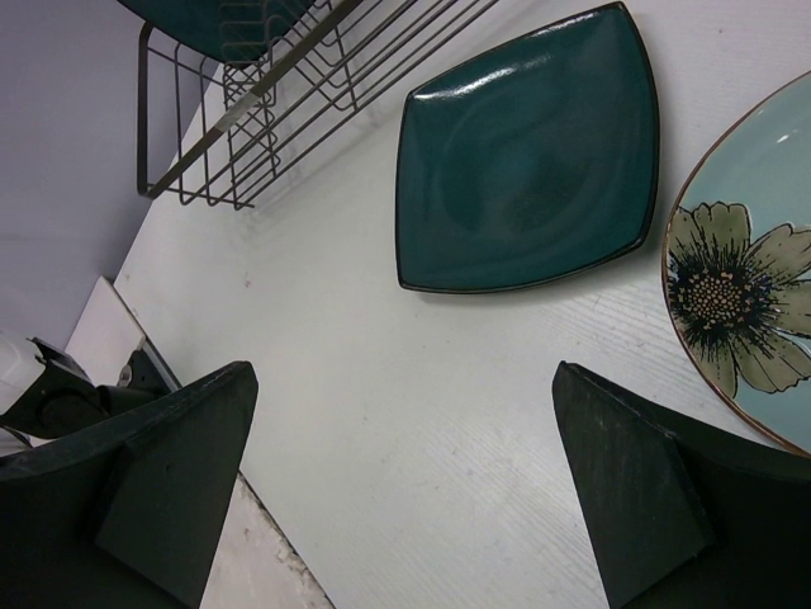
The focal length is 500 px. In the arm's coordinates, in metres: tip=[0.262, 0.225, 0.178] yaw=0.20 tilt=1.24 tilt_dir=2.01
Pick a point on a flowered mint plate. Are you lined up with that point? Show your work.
Flowered mint plate: at (748, 292)
Where the gripper would land if lowered straight down: (583, 415)
Offset right in the picture: about 0.091 m
Offset up in the picture: about 0.054 m
Picture right, in the arm's axes = (cos(yaw), sin(yaw)) = (cos(0.20), sin(0.20)) = (0.980, 0.199)
Picture up, in the arm's axes = (-sin(yaw), cos(yaw)) = (-0.199, 0.980)
Move = offset right * picture right + offset up * picture up = 0.091 * (0.980, 0.199) + 0.054 * (-0.199, 0.980) = (0.078, 0.071) m
Target = tip + move = (0.262, 0.225) + (0.078, 0.071) = (0.340, 0.296) m
Distance to move = sqrt(0.078^2 + 0.071^2) = 0.105 m
Lined up (within 0.02 m)? 0.105 >= 0.02, so no
